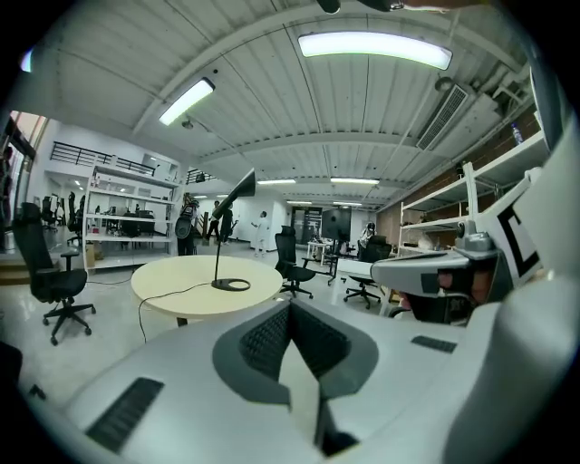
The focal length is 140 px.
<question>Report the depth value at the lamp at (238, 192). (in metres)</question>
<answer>0.68 metres</answer>
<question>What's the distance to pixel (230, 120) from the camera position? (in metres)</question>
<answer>1.98 metres</answer>
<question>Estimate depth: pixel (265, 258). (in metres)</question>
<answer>4.84 metres</answer>
